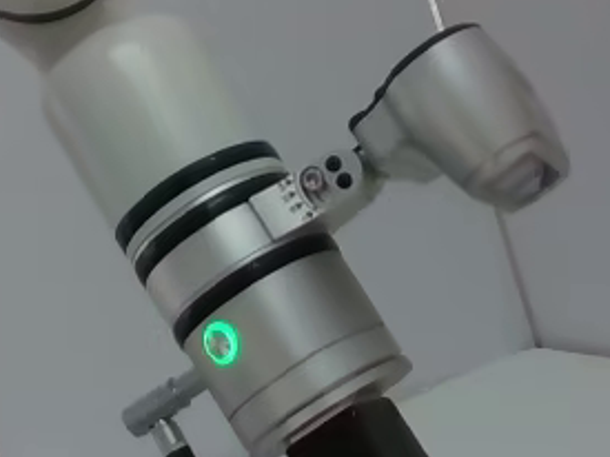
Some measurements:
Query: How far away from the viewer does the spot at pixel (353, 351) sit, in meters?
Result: 0.382
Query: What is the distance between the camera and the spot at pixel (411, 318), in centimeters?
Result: 99.6
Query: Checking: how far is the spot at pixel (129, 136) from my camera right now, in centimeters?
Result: 40.0
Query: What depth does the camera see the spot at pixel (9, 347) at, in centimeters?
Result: 89.9
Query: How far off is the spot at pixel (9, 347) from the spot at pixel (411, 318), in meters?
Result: 0.294
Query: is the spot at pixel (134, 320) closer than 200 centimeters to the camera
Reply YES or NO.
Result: YES
